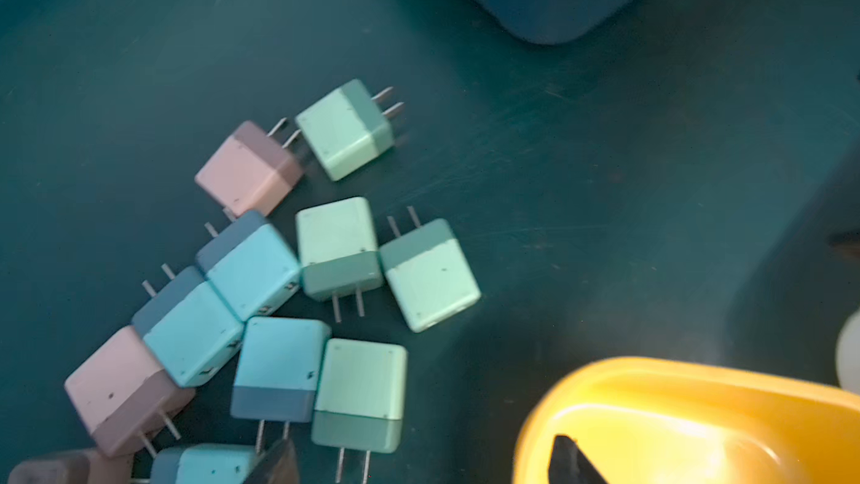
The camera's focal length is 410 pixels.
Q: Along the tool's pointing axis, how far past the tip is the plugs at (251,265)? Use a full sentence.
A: The forward offset of the plugs at (251,265) from the gripper's fingertips along the gripper's pointing direction is 113mm.
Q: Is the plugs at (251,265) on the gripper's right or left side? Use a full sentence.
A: Horizontally, the plugs at (251,265) is offset from the gripper to the left.
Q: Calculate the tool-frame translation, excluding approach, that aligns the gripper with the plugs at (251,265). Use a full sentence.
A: The sideways and vertical offset from the gripper's axis to the plugs at (251,265) is 88mm left and 34mm down.
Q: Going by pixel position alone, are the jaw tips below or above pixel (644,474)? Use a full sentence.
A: The jaw tips appear above pixel (644,474) in the shot.
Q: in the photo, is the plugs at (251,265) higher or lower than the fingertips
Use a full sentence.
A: In the photo, the plugs at (251,265) appears higher than the fingertips.
